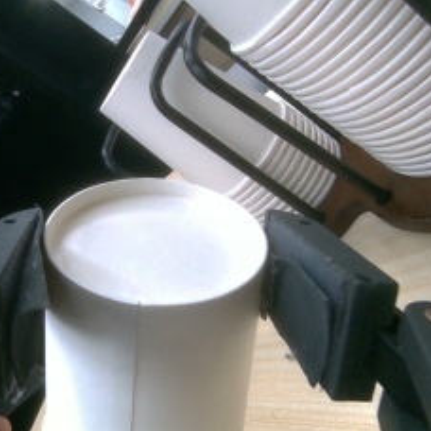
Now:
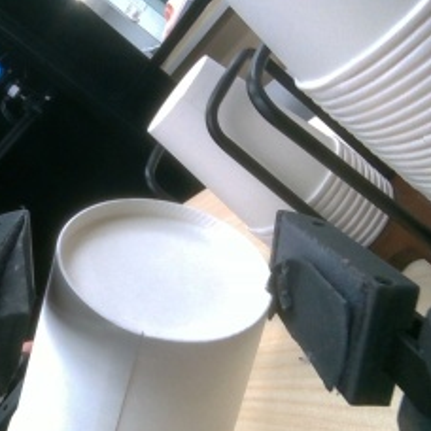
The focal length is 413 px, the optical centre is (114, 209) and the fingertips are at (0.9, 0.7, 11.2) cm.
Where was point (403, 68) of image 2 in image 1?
[321, 23]
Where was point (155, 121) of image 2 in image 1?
[106, 100]
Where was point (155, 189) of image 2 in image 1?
[113, 168]
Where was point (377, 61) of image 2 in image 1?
[297, 17]
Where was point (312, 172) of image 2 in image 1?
[260, 137]
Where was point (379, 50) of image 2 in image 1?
[297, 5]
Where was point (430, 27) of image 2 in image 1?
out of view
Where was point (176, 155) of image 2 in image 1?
[128, 131]
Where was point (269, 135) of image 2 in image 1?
[215, 104]
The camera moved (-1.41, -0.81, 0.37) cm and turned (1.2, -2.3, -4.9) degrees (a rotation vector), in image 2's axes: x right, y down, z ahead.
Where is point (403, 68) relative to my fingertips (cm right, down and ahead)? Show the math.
Same point in image 1: (321, 23)
Lens distortion: small
Corrected for the turn = (321, 23) rotated by (-1.2, 2.3, 4.9) degrees = (355, 49)
Disparity in x = 355 - 403 = -48 px
Pixels from centre = 355 - 114 = 241 px
Depth = (focal length * move right - pixels from centre * move ahead) / disparity = (413 * (-1.41) - 241 * 0.37) / (-48) = (-582.33 - 89.17) / (-48) = -671.5 / (-48) = 14.0 cm
Right of the camera = (x - centre x) * depth / focal length = (403 - 114) * 14.0 / 413 = 9.8 cm
Down from the camera = (y - centre y) * depth / focal length = (68 - 209) * 14.0 / 413 = -4.8 cm
From the fingertips = (right, down, depth) - fingertips = (9.8, -4.8, 14.0) - (0.9, 0.7, 11.2) = (8.9, -5.5, 2.8) cm
If I closed now, would that point be between the fingertips? no
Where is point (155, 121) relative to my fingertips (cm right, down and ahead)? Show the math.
Same point in image 1: (106, 100)
Lens distortion: small
Corrected for the turn = (106, 100) rotated by (-1.2, 2.3, 4.9) degrees = (131, 110)
Disparity in x = 131 - 155 = -24 px
Pixels from centre = 131 - 114 = 17 px
Depth = (focal length * move right - pixels from centre * move ahead) / disparity = (413 * (-1.41) - 17 * 0.37) / (-24) = (-582.33 - 6.29) / (-24) = -588.62 / (-24) = 24.5 cm
Right of the camera = (x - centre x) * depth / focal length = (155 - 114) * 24.5 / 413 = 2.4 cm
Down from the camera = (y - centre y) * depth / focal length = (121 - 209) * 24.5 / 413 = -5.2 cm
From the fingertips = (right, down, depth) - fingertips = (2.4, -5.2, 24.5) - (0.9, 0.7, 11.2) = (1.5, -5.9, 13.3) cm
If I closed now, would that point be between the fingertips? no
